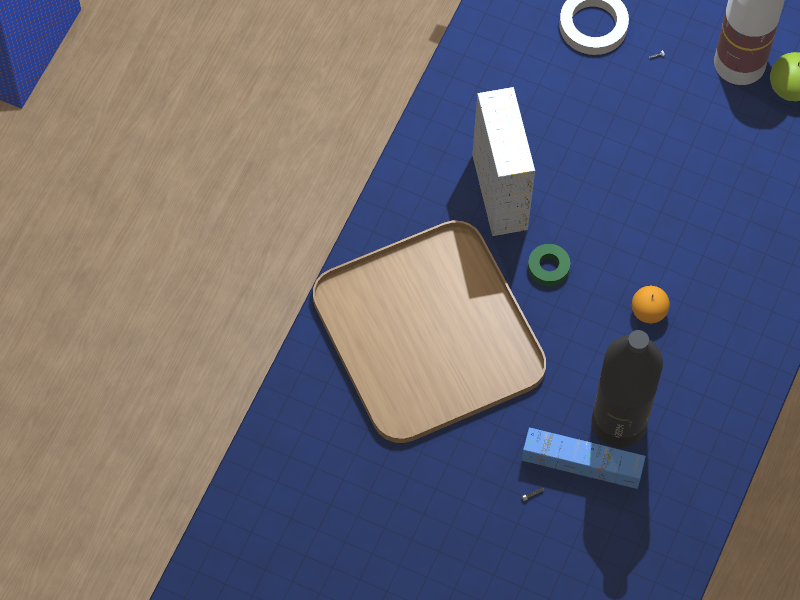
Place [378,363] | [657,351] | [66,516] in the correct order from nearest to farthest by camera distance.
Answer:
[657,351], [378,363], [66,516]

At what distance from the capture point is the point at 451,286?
4075mm

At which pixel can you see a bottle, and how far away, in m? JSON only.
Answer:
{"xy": [626, 389], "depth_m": 3.760}

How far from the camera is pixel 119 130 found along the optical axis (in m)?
5.04

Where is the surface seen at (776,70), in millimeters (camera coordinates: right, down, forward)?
(625, -381, 4191)

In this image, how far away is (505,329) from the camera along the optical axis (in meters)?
4.04

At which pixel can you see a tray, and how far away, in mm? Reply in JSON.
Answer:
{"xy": [428, 331], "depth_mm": 4040}

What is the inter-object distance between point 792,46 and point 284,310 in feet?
3.81

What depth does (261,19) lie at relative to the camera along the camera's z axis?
16.925ft

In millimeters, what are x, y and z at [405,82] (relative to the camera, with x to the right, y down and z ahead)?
(11, -439, 5099)

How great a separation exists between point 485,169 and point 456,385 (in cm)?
35.4

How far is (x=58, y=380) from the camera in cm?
480.7

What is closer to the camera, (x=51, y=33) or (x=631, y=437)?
(x=631, y=437)

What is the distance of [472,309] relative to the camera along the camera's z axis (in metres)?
4.06

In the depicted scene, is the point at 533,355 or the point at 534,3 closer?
the point at 533,355

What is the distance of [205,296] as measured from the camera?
488.8cm

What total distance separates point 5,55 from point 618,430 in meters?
1.62

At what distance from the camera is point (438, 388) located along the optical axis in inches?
157.38

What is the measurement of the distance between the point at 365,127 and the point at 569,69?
874 mm
